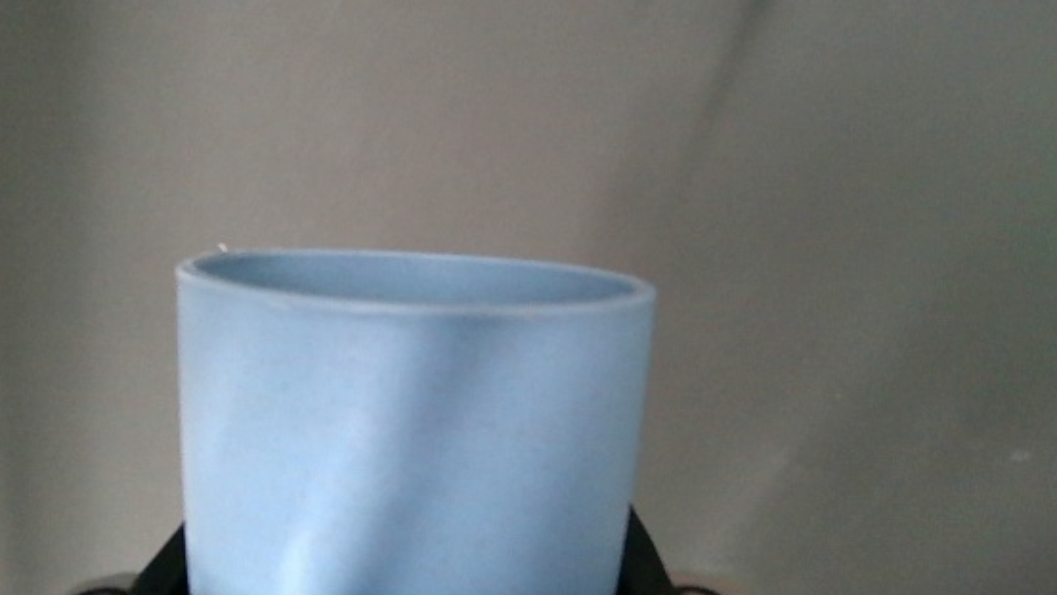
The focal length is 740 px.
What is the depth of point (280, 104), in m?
0.537
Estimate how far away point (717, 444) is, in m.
0.665
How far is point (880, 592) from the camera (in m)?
0.748
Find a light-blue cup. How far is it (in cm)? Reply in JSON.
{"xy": [413, 423], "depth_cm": 9.1}
